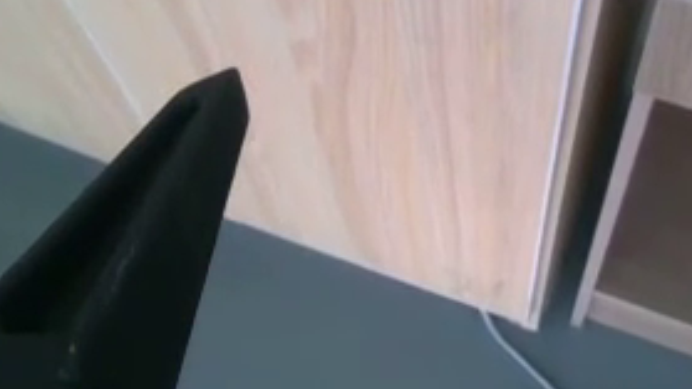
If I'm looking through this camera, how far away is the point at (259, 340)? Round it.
Close to 106 cm.

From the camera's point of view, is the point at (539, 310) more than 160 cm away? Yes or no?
No.

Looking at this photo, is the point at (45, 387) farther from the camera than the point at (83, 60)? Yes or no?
No.

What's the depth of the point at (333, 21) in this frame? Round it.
56 cm.

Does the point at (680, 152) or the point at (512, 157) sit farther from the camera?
The point at (680, 152).

